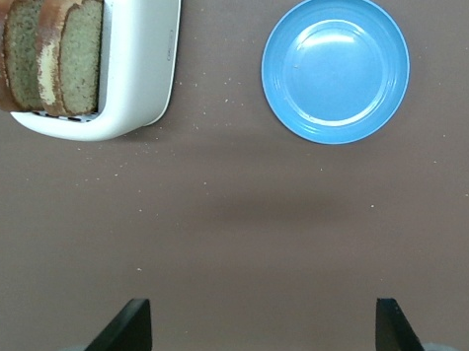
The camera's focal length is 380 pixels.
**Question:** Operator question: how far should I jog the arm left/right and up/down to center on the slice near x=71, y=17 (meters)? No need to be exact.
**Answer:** Left 0.17 m / up 0.17 m

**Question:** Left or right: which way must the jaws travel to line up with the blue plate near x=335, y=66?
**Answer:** Right

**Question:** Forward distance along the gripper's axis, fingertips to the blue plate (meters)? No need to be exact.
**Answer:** 0.38 m

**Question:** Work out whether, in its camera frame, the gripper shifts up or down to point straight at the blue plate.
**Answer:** Up

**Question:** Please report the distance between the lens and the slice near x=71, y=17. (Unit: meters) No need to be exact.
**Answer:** 0.31 m

